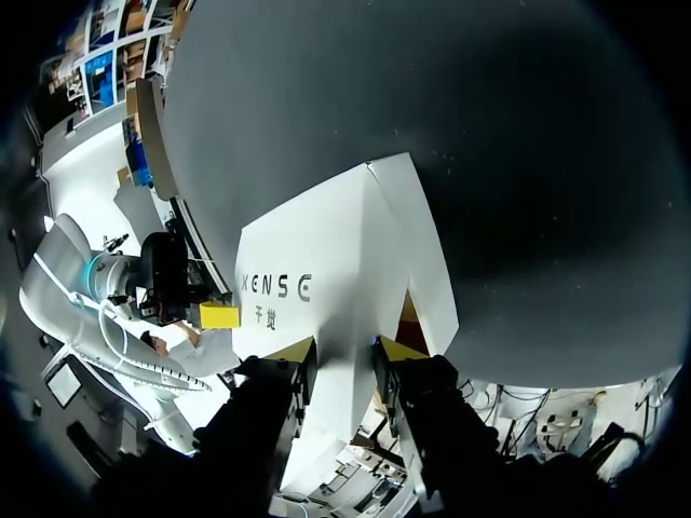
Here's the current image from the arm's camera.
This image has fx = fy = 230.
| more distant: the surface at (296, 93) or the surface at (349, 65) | the surface at (296, 93) |
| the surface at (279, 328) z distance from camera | 0.161 m |
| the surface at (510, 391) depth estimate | 0.671 m |
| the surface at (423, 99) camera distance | 0.100 m |
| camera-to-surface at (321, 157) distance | 0.169 m |
